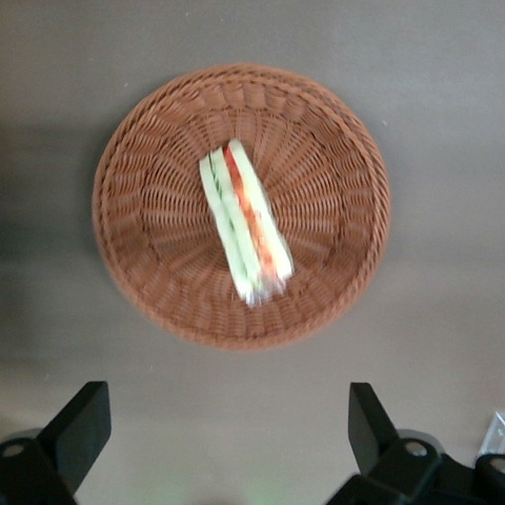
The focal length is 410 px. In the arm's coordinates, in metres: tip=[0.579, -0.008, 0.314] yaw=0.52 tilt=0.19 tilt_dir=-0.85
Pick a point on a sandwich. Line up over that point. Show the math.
Sandwich: at (243, 222)
Spot straight below the gripper: (237, 234)
Offset right in the image ≈ 0.006 m
Offset up in the image ≈ 0.008 m
Image right, in the arm's axes = (cos(yaw), sin(yaw)) = (cos(0.52), sin(0.52)) = (0.868, 0.497)
Image up, in the arm's axes = (-sin(yaw), cos(yaw)) = (-0.497, 0.868)
Move = offset right × image right + offset up × image up = 0.006 × (0.868, 0.497) + 0.008 × (-0.497, 0.868) = (0.001, 0.010) m
New position = tip + move = (0.579, -0.008) + (0.001, 0.010) = (0.580, 0.002) m
Length of the move = √(0.001² + 0.010²) = 0.010 m
Lined up before moving (within 0.02 m)? 0.010 < 0.02, so yes
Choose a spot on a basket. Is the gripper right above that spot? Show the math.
Basket: at (150, 137)
Spot straight below the gripper: (237, 234)
Offset right in the image ≈ -0.082 m
Offset up in the image ≈ 0.079 m
Image right, in the arm's axes = (cos(yaw), sin(yaw)) = (cos(0.52), sin(0.52)) = (0.868, 0.497)
Image up, in the arm's axes = (-sin(yaw), cos(yaw)) = (-0.497, 0.868)
Move = offset right × image right + offset up × image up = -0.082 × (0.868, 0.497) + 0.079 × (-0.497, 0.868) = (-0.110, 0.028) m
New position = tip + move = (0.579, -0.008) + (-0.110, 0.028) = (0.469, 0.020) m
Length of the move = √((-0.110)² + 0.028²) = 0.114 m
Lined up (within 0.02 m)? 0.114 ≥ 0.02, so no
